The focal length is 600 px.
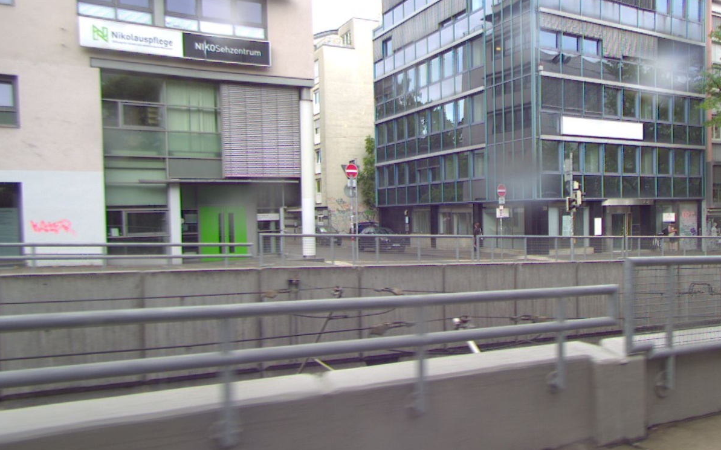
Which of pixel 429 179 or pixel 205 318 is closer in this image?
pixel 205 318

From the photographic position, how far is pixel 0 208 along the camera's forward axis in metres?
20.0

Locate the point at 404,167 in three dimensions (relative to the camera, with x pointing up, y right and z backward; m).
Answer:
(3.91, 3.16, -41.64)

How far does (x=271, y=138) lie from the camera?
77.6 ft

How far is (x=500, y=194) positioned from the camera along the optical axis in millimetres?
28975

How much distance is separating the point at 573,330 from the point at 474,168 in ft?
69.7

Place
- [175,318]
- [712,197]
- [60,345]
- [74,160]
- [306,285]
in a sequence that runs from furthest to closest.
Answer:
1. [712,197]
2. [74,160]
3. [306,285]
4. [175,318]
5. [60,345]

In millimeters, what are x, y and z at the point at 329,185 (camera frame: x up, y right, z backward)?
(3556, -2813, -56598)

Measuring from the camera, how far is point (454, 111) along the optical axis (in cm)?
3598

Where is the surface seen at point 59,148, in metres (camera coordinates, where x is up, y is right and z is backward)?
(2.37, -9.68, -20.17)

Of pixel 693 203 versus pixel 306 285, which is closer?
pixel 306 285

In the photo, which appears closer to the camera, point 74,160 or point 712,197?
point 74,160

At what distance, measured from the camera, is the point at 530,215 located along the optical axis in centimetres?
3038

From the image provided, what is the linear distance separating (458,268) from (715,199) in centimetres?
3204

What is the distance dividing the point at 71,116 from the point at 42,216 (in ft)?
10.6

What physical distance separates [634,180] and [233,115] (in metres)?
23.0

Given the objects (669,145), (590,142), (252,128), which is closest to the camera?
(252,128)

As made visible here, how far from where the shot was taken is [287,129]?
942 inches

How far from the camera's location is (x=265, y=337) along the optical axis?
11.0 m

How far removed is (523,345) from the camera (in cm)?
1365

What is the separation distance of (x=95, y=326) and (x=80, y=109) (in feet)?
42.2

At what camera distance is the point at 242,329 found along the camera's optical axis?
10.8m

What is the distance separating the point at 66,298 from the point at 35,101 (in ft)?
41.6
